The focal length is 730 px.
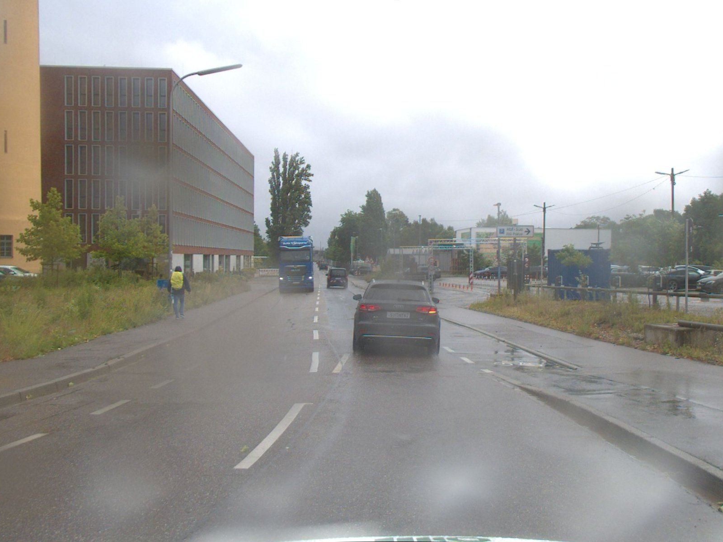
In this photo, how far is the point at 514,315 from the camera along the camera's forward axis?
82.4 ft

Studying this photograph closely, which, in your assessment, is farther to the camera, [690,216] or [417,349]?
[690,216]

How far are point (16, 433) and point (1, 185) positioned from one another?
62570 millimetres

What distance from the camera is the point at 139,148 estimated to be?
77050 millimetres

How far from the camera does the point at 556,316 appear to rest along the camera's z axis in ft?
73.2

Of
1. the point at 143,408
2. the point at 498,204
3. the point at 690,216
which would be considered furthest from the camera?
the point at 498,204

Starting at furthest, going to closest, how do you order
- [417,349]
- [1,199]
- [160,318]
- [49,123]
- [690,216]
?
[49,123]
[1,199]
[160,318]
[690,216]
[417,349]

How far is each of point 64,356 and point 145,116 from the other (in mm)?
67753

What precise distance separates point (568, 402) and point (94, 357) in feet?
28.7

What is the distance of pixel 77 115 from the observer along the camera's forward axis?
252ft

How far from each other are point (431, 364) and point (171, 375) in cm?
451

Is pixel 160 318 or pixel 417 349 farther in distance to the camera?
pixel 160 318

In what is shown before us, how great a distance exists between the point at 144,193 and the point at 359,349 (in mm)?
67937

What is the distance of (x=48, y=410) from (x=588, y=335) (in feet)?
43.1

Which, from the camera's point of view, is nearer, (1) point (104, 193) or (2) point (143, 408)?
(2) point (143, 408)

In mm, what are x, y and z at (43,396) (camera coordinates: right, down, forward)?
(-4091, 1536, 9595)

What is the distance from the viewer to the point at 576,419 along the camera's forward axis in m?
7.78

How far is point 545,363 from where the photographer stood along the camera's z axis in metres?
13.4

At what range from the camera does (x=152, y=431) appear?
706cm

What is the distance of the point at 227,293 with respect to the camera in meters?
44.8

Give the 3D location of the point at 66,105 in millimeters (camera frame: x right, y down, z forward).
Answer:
(-30521, -16284, 76911)

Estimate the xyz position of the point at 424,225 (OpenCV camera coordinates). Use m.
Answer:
(2.67, -1.84, 30.67)

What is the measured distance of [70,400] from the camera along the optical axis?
9253mm
